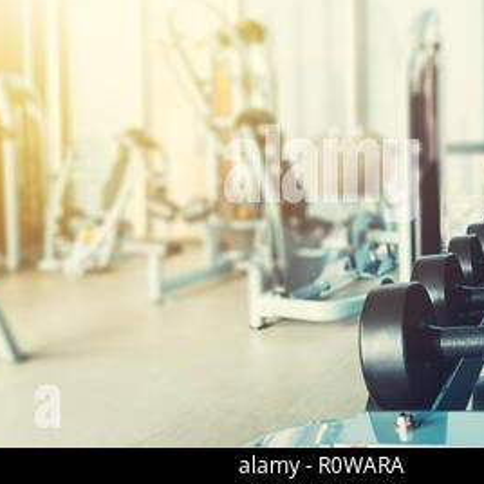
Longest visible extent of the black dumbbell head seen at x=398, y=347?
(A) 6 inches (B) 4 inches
(A) 6 inches
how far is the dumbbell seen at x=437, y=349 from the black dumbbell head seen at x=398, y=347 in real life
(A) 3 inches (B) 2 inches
(A) 3 inches
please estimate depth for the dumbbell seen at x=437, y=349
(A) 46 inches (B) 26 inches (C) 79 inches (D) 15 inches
(A) 46 inches
